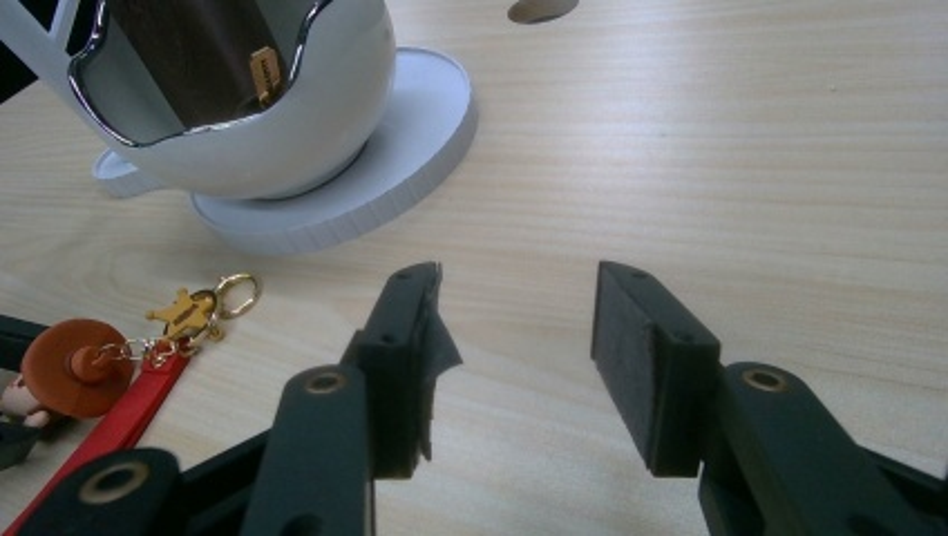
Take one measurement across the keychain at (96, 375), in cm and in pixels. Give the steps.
True size ~ 5.0 cm
Edge pixels: (45, 331), (148, 420)
Size in pixels = sqrt((148 - 45)**2 + (420 - 331)**2) = 136 px
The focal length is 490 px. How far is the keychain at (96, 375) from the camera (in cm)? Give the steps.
Distance = focal length * true size / size in pixels = 490 * 5.0 / 136 = 18.0 cm
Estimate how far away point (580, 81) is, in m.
0.265
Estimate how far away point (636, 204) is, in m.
0.197
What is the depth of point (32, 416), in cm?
18.4
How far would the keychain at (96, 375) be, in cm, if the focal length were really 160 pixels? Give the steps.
Distance = focal length * true size / size in pixels = 160 * 5.0 / 136 = 5.9 cm
